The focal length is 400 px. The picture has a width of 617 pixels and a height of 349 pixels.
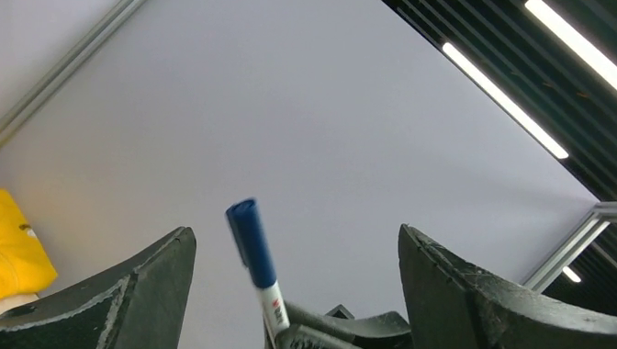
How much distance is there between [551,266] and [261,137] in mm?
640

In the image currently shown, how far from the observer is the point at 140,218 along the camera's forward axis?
2.737 feet

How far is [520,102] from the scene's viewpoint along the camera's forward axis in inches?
110.03

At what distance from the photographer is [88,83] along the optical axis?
0.859 metres

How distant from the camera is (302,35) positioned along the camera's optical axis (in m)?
0.852

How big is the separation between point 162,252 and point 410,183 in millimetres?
753

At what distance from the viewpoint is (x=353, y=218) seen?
82.0cm

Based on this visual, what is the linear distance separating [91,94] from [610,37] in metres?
2.199

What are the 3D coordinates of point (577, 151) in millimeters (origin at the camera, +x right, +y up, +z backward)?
(1800, 156, -2700)

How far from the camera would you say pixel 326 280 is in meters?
0.813

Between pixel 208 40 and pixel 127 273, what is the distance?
84.2 centimetres

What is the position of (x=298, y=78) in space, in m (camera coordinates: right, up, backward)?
(-0.021, 0.202, -0.845)

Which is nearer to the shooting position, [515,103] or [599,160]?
[599,160]

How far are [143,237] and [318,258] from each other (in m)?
0.374

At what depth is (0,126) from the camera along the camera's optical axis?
833mm

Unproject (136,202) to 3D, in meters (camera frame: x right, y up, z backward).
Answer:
(-0.370, -0.060, -0.837)

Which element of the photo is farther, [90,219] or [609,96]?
[609,96]

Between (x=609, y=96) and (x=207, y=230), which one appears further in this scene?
(x=609, y=96)

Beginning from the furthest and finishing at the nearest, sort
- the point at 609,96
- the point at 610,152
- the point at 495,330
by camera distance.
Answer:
the point at 610,152
the point at 609,96
the point at 495,330

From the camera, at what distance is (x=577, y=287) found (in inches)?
152.48

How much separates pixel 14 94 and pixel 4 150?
5.34 inches

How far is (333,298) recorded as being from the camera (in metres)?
0.809

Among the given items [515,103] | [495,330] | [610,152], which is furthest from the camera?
[515,103]
